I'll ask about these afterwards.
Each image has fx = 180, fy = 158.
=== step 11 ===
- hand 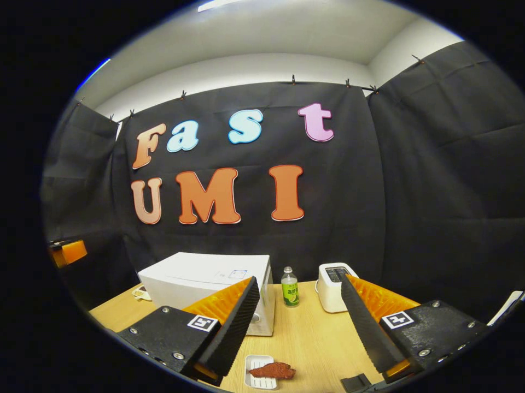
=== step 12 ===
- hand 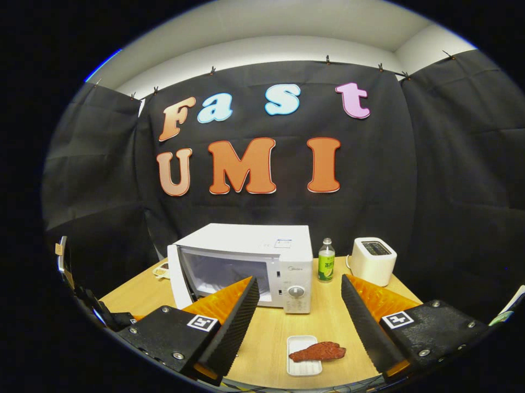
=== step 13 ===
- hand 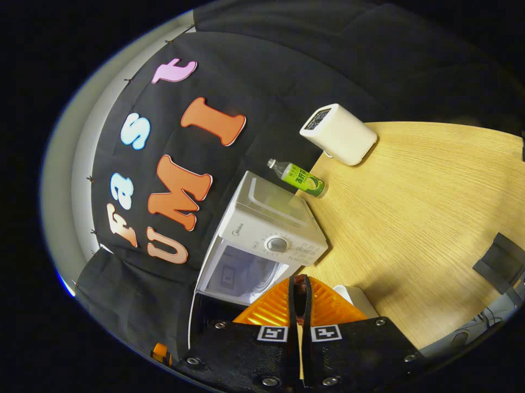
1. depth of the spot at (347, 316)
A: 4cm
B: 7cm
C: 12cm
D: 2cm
B
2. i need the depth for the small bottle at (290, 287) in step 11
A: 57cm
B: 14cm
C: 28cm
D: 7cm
A
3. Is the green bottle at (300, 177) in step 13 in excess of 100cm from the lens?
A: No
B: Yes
A
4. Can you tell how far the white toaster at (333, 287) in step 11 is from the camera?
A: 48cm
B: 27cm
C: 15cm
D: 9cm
A
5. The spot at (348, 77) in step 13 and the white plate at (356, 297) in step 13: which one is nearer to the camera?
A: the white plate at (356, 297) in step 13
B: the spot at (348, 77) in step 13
A
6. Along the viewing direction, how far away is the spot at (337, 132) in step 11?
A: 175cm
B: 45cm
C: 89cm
C
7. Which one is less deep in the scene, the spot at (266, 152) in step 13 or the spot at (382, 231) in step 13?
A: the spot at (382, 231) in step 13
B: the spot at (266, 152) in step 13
A
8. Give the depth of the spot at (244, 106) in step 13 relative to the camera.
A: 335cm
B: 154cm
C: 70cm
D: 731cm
C
